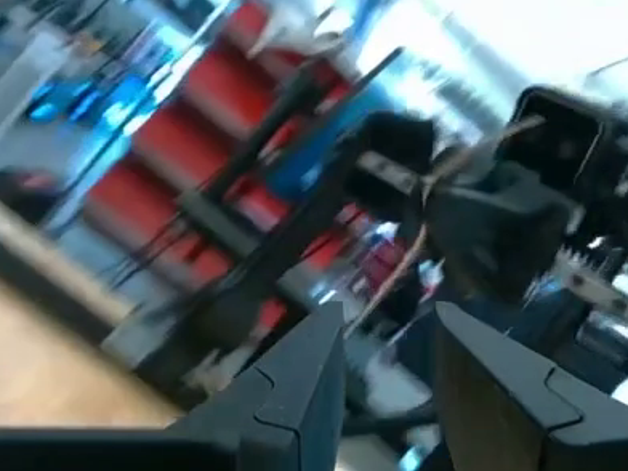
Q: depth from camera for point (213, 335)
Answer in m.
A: Around 0.645 meters.
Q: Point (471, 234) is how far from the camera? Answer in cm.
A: Roughly 23.9 centimeters.
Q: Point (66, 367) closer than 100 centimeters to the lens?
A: yep
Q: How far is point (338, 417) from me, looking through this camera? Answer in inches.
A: 3.7 inches.
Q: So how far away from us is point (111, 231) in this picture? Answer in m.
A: It's roughly 2.385 meters from the lens.
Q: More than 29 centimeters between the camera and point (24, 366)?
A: yep
